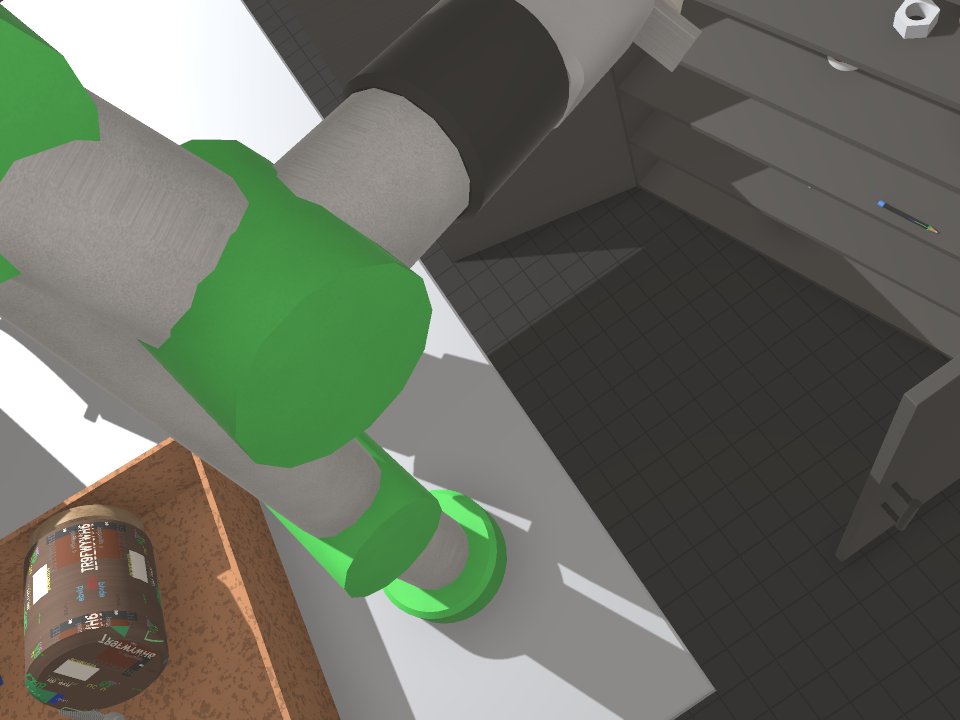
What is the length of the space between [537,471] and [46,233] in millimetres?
471

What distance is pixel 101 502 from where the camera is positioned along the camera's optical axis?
67.2 cm

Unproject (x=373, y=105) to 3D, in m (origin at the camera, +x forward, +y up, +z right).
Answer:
(0.267, 0.077, -0.032)

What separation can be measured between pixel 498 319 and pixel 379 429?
965mm

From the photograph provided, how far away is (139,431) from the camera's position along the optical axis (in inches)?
29.66

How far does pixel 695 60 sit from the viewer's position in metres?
1.22

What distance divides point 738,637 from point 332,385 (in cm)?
122.9

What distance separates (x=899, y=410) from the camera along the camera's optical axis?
2.404 feet

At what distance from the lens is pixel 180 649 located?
663 millimetres

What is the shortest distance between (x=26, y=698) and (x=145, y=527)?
0.503 feet

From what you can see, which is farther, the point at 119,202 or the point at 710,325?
the point at 710,325

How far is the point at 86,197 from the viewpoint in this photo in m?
0.21

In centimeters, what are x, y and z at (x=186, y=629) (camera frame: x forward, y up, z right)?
(66.8, -20.4, -22.2)

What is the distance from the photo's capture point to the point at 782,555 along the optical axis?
1.35 m

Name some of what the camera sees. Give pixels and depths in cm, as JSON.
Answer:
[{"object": "jar", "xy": [91, 610], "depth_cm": 58.0}]

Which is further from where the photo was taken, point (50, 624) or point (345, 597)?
point (345, 597)

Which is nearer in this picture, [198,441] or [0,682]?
[198,441]

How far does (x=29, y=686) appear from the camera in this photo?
22.71 inches
